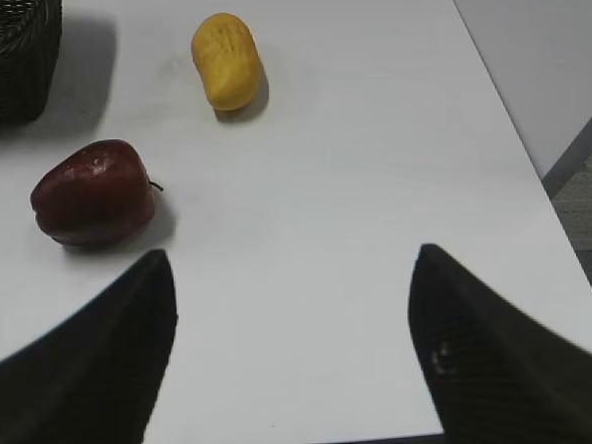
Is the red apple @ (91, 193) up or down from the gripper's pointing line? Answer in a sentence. In the gripper's frame, the vertical direction toward the red apple @ (91, 193) is down.
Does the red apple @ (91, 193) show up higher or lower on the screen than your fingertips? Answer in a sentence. The red apple @ (91, 193) is higher in the image.
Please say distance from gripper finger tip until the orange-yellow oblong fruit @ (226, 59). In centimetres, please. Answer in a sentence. The gap from the gripper tips to the orange-yellow oblong fruit @ (226, 59) is around 35.5 centimetres.
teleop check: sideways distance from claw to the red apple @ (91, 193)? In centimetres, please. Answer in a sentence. The lateral shift required before the jaws line up with the red apple @ (91, 193) is 13.5 centimetres to the left.
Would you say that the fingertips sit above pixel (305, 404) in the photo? Yes.
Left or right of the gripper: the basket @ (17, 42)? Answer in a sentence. With the gripper as reference, the basket @ (17, 42) sits to the left.
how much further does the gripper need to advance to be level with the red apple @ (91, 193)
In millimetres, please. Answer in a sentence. Depth-wise, along the approach, the red apple @ (91, 193) lies in front of the fingers by 206 millimetres.
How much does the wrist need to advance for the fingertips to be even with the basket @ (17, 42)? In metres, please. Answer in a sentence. Along the tool axis, the basket @ (17, 42) sits beyond the tool tip by 0.284 metres.
